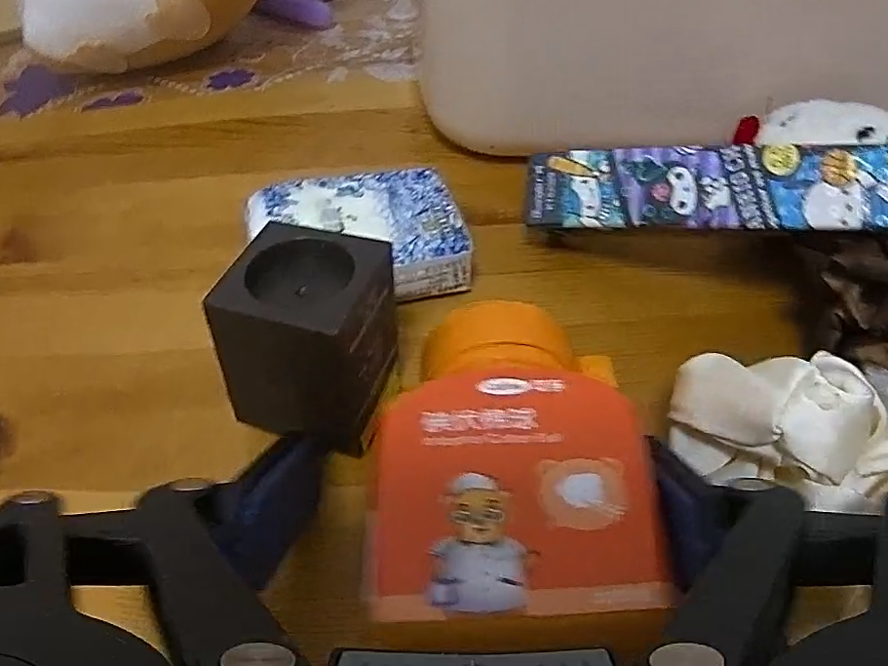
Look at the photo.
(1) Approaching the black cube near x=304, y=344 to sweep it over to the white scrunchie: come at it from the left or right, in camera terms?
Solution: left
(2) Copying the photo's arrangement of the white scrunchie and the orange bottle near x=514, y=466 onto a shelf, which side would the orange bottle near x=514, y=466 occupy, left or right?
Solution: left
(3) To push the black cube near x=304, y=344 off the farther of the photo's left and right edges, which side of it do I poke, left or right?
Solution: left
